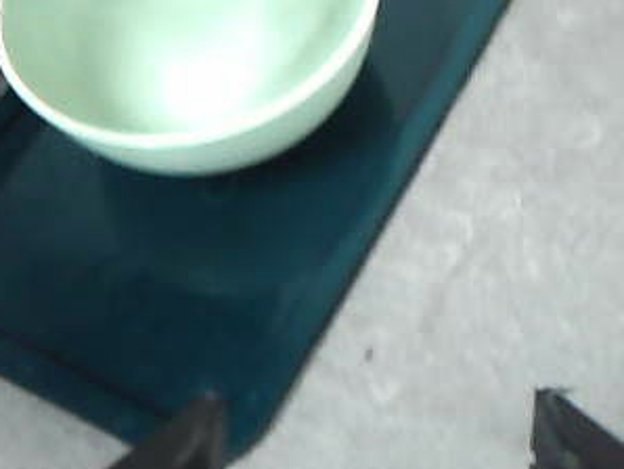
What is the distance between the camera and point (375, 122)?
358mm

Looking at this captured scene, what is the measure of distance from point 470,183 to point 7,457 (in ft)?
0.60

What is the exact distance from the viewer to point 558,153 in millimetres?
344

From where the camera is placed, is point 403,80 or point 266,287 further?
point 403,80

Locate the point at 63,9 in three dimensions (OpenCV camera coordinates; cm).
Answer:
(-9.0, -8.2, 35.0)

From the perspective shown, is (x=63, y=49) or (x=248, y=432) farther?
(x=63, y=49)

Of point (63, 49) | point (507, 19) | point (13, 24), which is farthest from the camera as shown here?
point (507, 19)

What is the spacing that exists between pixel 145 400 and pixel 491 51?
0.19 meters

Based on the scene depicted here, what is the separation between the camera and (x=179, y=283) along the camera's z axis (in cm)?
33.8

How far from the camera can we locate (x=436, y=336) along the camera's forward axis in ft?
1.04

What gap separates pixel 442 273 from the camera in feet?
1.08

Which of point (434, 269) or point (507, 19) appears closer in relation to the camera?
point (434, 269)

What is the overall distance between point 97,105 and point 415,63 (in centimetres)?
12.2

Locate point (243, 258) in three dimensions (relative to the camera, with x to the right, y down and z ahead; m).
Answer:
(-0.024, 0.008, 0.339)

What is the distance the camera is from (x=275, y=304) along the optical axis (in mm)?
328

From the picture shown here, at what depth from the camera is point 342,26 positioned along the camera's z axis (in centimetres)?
34.0

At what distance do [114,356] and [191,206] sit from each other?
0.202 feet

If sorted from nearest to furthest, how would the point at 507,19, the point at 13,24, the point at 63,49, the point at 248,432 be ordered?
the point at 248,432
the point at 13,24
the point at 63,49
the point at 507,19

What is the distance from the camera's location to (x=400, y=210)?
1.125 feet

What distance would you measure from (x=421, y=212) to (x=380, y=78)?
0.199ft

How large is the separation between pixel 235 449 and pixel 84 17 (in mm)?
170

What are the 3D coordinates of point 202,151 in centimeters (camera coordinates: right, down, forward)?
(-3.5, -2.6, 30.3)

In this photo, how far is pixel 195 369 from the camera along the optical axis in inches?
12.66
